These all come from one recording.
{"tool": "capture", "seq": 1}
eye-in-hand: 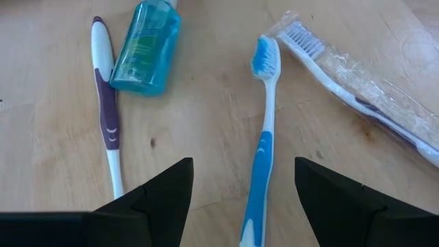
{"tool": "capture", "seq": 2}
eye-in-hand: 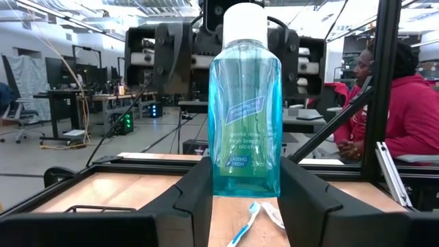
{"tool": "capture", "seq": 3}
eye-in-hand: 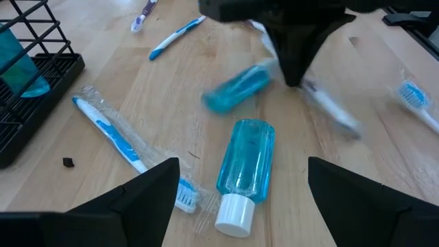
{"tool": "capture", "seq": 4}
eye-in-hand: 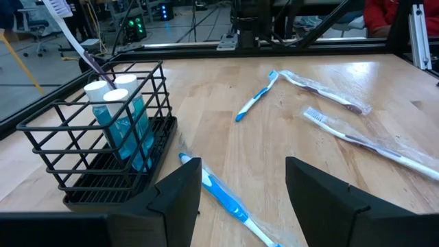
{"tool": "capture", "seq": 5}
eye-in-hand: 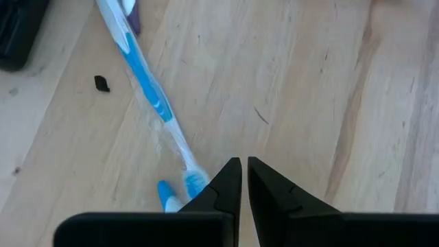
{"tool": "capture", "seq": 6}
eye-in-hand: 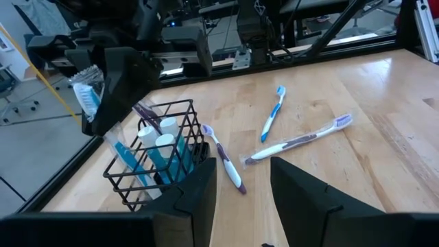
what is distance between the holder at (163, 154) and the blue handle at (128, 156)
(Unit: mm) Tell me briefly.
The distance is about 44mm.

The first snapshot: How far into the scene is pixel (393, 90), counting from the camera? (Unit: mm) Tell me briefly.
Pixel (393, 90) sits about 128mm away.

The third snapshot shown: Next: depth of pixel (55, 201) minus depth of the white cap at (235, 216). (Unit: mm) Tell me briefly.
28mm farther.

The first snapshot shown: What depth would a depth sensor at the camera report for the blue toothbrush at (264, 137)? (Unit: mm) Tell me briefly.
Depth: 132mm.

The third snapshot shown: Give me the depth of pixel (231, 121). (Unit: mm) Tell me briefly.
Maybe 213mm.

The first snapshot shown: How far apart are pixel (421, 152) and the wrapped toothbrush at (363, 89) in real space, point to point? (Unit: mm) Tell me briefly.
About 45mm, straight-line.

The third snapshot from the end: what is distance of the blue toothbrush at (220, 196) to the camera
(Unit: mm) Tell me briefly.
That's 214mm.

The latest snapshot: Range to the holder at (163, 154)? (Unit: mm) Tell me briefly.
About 263mm.

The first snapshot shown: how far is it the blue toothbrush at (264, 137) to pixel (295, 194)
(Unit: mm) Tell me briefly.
Around 36mm, point to point.

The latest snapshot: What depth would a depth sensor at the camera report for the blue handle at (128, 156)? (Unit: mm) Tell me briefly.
About 228mm.

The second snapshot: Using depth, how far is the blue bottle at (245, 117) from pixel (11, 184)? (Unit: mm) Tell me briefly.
Somewhere around 3349mm.

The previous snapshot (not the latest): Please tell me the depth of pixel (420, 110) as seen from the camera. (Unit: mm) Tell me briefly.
Depth: 155mm.

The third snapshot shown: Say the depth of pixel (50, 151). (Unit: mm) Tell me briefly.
193mm, roughly.

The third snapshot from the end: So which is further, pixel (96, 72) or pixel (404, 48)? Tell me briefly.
Pixel (404, 48).

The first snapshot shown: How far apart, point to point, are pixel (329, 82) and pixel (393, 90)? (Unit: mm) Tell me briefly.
Just about 35mm.

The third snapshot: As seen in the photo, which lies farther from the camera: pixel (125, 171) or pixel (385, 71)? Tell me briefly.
Pixel (385, 71) is deeper.

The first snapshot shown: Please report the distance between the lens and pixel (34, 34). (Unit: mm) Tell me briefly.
Estimated at 194mm.

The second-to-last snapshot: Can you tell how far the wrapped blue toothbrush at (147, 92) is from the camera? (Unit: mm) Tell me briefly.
About 139mm.

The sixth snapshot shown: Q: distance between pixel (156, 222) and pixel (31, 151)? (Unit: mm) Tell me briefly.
They're about 3301mm apart.

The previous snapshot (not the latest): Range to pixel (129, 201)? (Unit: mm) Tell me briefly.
Roughly 135mm from the viewpoint.

